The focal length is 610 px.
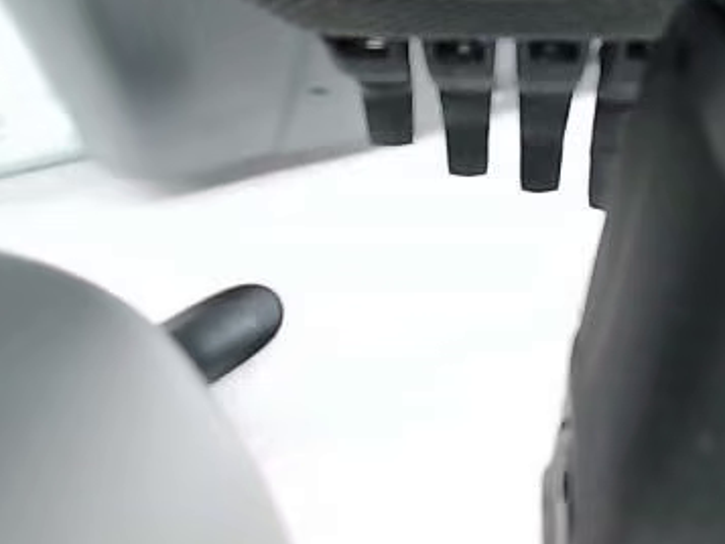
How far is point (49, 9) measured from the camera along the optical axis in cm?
27.7

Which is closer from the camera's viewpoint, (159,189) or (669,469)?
(669,469)

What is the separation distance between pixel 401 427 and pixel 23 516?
453 millimetres

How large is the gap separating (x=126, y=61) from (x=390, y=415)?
38.7 cm

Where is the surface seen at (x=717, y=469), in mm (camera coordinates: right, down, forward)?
(36, 20, 57)

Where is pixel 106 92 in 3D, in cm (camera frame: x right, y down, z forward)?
(-12.4, -9.1, 33.5)

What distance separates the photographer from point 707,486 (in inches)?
2.32

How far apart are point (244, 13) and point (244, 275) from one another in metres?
0.33

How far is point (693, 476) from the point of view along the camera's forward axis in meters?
0.06

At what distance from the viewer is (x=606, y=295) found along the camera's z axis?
6.6 centimetres

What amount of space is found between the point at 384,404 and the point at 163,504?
1.362 feet

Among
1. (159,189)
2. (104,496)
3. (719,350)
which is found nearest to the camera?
(719,350)

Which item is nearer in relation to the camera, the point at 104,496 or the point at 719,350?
the point at 719,350

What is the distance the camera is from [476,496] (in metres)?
0.58

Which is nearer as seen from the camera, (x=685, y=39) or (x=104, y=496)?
(x=685, y=39)

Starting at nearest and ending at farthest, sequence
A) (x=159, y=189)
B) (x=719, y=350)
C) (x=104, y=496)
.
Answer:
(x=719, y=350) < (x=104, y=496) < (x=159, y=189)

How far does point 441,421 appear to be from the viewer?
0.59m

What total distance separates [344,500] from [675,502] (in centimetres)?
53.4

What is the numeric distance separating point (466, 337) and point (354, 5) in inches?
22.10

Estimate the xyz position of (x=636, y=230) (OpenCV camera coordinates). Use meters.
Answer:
(0.028, -0.004, 0.059)

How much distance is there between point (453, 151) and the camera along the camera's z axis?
0.458ft

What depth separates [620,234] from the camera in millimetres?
63

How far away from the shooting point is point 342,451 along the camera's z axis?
22.64 inches
